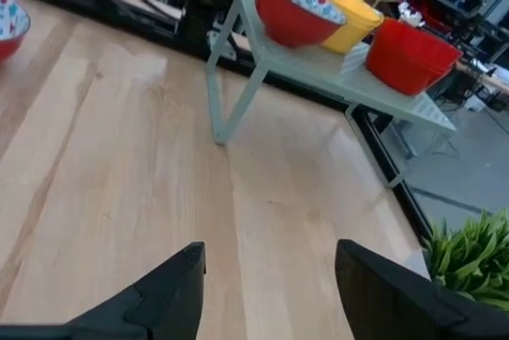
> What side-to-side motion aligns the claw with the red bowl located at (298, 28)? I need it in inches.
right by 2.5
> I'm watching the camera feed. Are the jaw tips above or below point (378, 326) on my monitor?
above
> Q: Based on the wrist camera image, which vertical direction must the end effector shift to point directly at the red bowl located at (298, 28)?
up
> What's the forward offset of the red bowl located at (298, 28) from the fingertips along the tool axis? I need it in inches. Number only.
13.3
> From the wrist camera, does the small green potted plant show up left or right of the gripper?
right
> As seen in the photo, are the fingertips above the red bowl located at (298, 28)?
no
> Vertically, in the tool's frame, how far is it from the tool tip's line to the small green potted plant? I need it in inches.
down by 4.3
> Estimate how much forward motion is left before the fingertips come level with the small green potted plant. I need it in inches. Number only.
6.9
